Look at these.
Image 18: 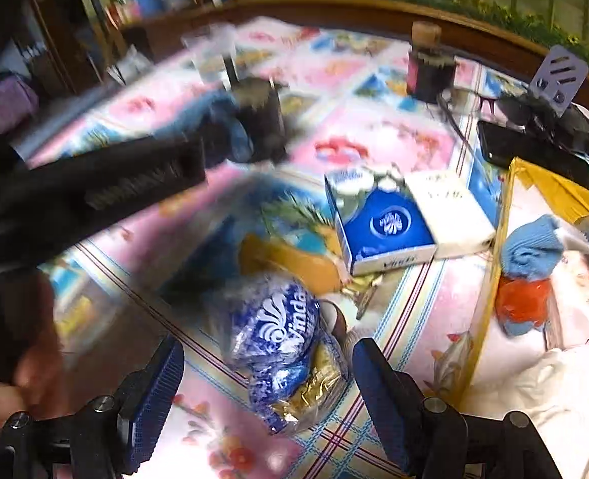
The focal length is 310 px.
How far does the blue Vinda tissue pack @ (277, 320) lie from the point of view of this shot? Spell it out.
fourteen centimetres
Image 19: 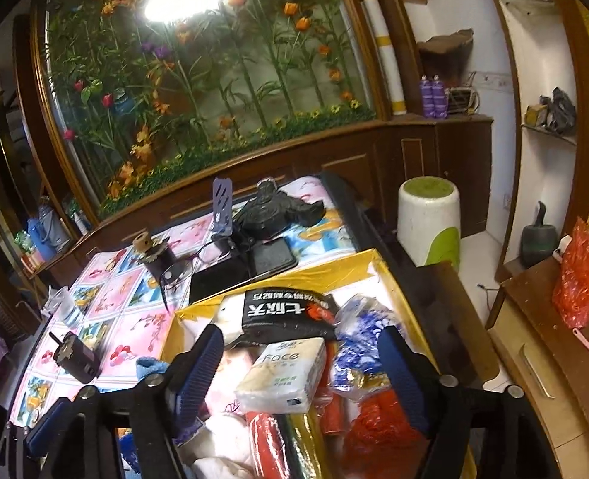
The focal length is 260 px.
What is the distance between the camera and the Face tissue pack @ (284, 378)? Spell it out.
fourteen centimetres
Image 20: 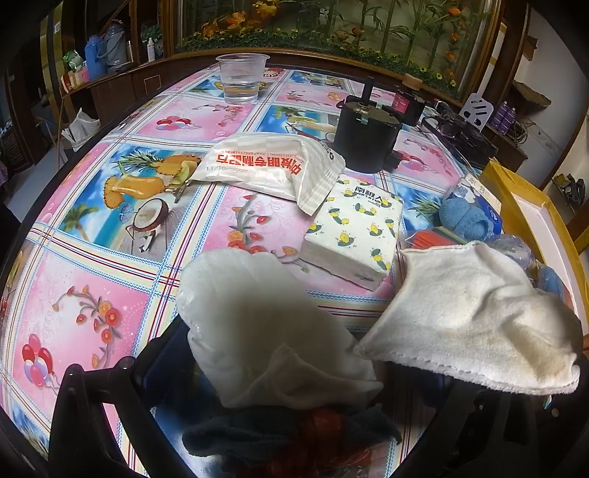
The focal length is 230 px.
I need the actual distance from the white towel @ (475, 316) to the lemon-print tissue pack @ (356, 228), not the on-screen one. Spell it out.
eight centimetres
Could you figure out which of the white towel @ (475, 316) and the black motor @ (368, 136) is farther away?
the black motor
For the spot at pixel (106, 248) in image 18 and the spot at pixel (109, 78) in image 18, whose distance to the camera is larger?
the spot at pixel (109, 78) in image 18
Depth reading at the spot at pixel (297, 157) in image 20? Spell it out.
fifteen centimetres
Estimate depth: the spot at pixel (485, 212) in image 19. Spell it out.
one hundred twenty-five centimetres
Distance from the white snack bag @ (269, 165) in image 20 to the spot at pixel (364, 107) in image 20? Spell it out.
eleven centimetres
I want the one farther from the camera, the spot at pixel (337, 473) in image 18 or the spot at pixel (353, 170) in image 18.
the spot at pixel (353, 170) in image 18
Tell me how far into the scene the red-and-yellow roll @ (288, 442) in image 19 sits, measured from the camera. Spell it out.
twelve centimetres
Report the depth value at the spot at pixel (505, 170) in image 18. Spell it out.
twenty-four centimetres
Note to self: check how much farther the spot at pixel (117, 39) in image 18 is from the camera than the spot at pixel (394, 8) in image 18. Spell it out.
sixty-six centimetres
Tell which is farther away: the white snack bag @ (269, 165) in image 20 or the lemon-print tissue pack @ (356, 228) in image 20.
the white snack bag
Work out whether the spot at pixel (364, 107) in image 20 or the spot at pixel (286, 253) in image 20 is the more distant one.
the spot at pixel (364, 107) in image 20
